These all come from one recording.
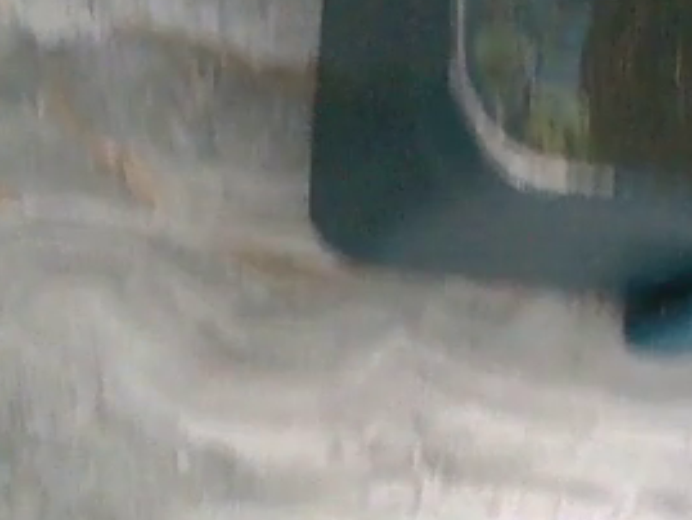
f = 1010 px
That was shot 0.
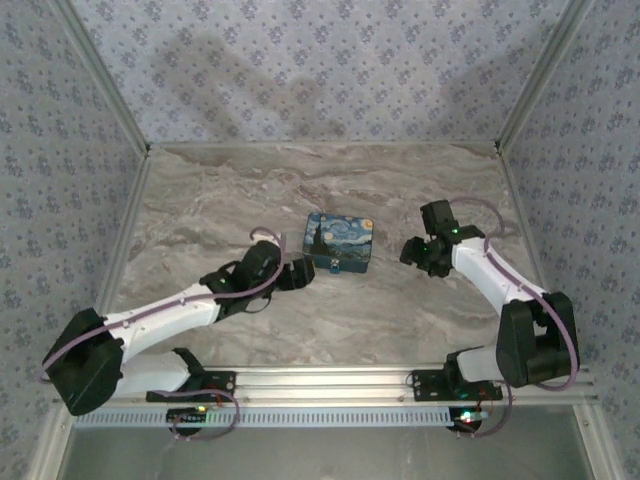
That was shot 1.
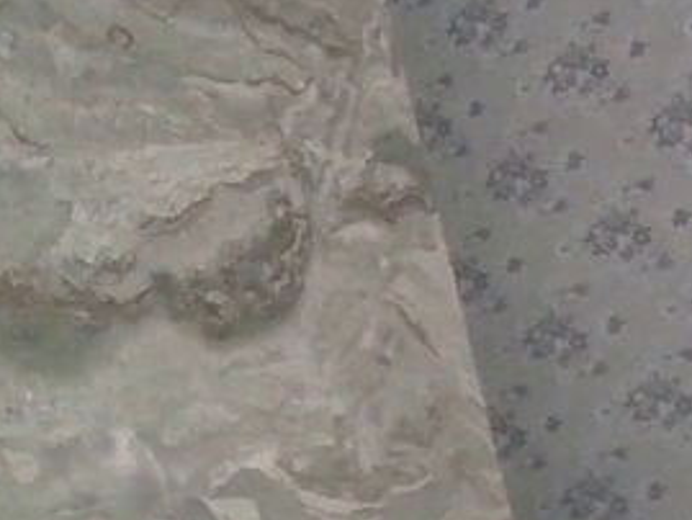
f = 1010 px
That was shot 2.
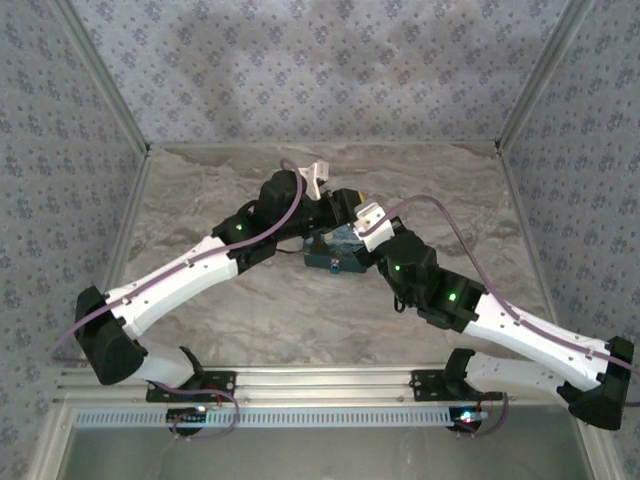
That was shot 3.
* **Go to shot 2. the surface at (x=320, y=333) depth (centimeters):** 56.7
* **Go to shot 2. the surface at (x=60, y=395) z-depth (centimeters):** 44.0
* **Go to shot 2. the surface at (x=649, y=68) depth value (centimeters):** 64.6
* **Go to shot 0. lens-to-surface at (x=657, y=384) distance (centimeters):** 21.8
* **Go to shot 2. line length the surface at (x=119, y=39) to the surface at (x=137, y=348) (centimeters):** 15.0
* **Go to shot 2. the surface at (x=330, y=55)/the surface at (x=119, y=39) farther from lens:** surface at (x=330, y=55)
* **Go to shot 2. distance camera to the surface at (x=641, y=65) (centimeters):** 65.0
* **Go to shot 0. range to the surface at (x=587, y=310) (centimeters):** 21.6
